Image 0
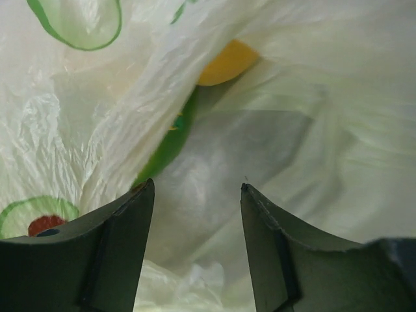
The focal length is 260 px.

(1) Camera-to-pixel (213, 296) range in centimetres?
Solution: The z-distance from the camera to pixel (213, 296) is 16.5 cm.
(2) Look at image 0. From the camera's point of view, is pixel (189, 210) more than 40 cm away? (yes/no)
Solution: no
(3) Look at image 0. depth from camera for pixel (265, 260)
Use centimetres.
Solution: The photo places pixel (265, 260) at a depth of 8.7 cm.
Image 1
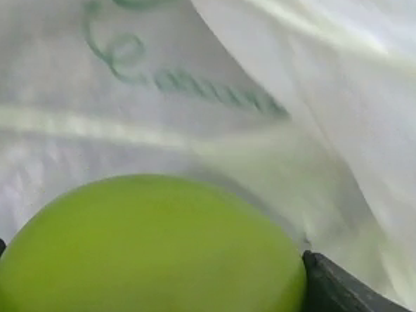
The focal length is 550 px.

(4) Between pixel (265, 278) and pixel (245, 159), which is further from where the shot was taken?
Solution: In this photo, of pixel (245, 159) and pixel (265, 278), the more distant one is pixel (245, 159).
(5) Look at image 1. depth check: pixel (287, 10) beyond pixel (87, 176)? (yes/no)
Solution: no
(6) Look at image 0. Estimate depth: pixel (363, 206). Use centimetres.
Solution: Pixel (363, 206) has a depth from the camera of 20.1 cm.
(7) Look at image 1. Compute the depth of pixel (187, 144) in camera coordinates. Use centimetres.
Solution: The distance between the lens and pixel (187, 144) is 26.1 cm.
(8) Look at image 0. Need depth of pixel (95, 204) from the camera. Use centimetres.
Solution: Looking through the camera, pixel (95, 204) is about 12.7 cm away.
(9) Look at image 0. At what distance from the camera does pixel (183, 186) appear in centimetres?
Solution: Along the camera's viewing axis, pixel (183, 186) is 23.3 cm out.
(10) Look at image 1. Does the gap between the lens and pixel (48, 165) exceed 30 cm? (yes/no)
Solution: no
